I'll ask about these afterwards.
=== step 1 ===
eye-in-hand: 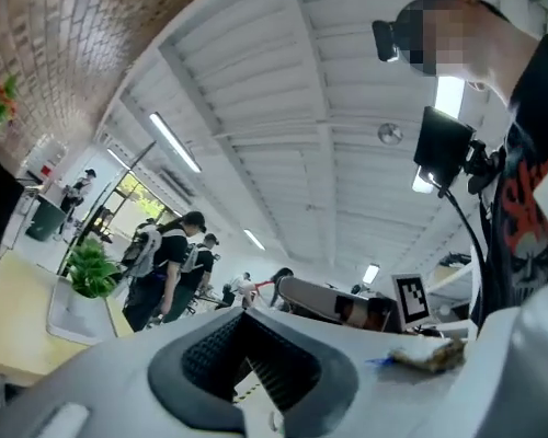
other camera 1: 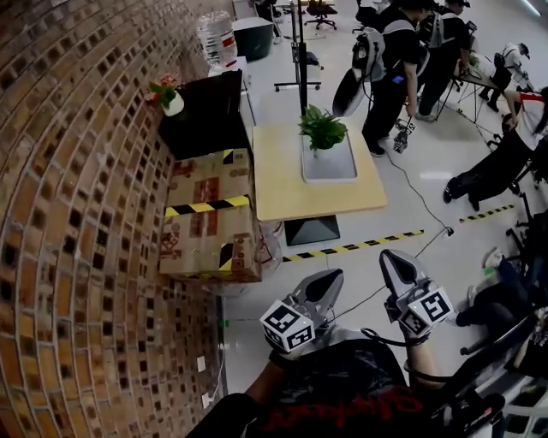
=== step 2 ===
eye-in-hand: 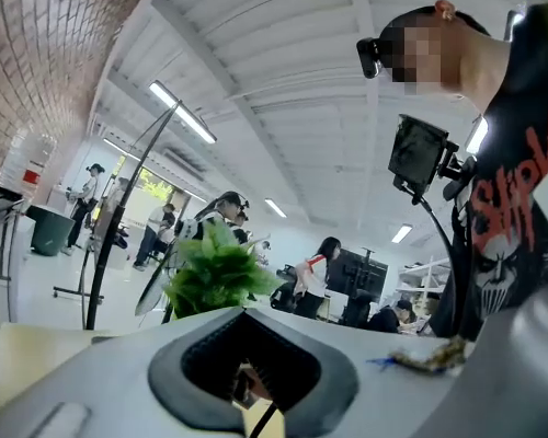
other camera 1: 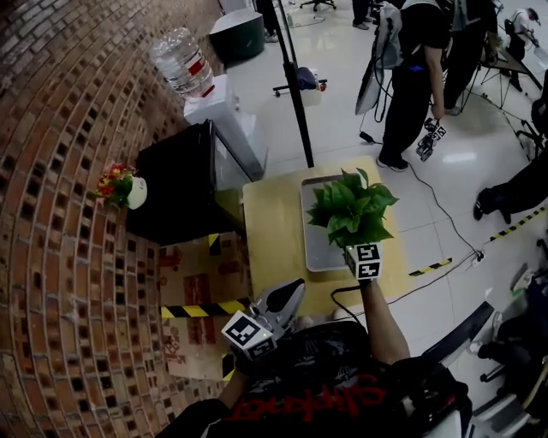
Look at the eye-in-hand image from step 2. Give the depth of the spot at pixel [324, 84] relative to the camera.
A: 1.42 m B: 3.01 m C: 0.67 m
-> A
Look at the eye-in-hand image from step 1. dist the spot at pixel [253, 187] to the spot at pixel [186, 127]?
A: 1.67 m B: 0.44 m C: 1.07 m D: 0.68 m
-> A
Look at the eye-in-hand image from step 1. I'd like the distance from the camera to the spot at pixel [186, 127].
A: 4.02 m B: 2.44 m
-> B
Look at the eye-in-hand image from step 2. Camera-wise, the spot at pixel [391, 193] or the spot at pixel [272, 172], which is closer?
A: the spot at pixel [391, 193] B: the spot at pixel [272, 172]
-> A
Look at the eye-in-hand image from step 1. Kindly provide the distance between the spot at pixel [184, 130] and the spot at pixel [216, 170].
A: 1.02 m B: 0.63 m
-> A
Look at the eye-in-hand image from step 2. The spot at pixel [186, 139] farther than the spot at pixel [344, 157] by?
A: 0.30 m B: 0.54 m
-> B
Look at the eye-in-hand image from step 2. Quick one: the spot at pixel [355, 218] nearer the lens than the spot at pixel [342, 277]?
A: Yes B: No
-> B
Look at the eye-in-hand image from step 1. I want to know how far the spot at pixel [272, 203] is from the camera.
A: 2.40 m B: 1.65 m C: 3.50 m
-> C
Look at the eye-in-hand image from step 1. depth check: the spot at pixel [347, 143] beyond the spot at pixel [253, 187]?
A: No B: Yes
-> A
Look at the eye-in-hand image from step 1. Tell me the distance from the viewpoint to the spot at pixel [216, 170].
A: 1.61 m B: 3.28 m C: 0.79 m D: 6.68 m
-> B
